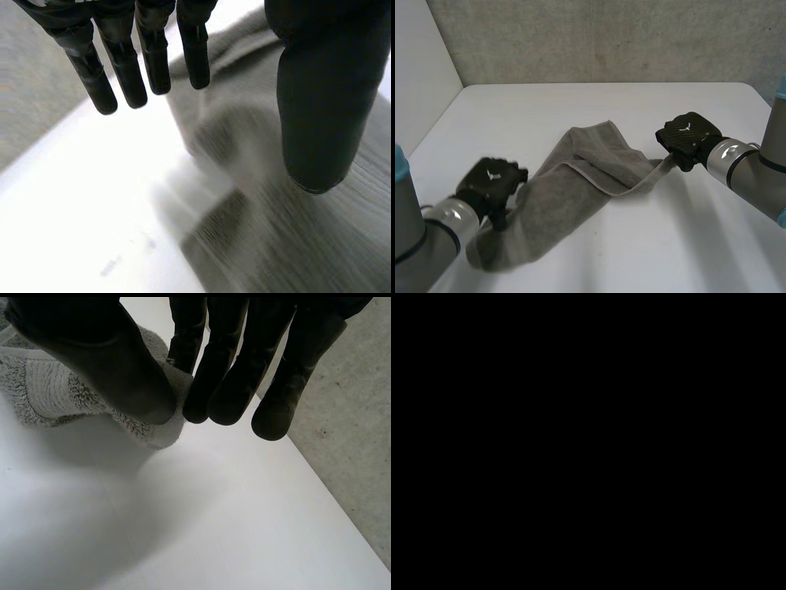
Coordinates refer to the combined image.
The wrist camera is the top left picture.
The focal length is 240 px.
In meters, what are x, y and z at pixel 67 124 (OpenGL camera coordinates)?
(-0.335, 0.062, -0.622)

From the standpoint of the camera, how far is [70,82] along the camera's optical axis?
66.6 centimetres

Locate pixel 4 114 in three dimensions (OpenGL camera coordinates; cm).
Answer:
(-49.2, 8.8, -60.9)

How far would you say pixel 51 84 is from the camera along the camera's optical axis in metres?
0.643

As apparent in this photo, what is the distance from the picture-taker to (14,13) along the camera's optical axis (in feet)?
1.831

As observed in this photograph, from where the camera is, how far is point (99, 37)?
666 millimetres

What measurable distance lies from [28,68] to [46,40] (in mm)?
83

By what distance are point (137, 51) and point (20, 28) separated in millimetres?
291

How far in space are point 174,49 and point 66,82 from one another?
1.036 feet

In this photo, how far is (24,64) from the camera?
1.963 ft

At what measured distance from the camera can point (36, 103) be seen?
2.093 feet

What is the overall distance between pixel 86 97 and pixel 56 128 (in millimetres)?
119

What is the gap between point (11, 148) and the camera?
641 millimetres

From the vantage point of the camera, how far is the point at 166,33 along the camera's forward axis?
722mm

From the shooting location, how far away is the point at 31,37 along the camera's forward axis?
0.589m

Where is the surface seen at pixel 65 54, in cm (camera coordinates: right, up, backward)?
(-34.9, 25.2, -63.7)
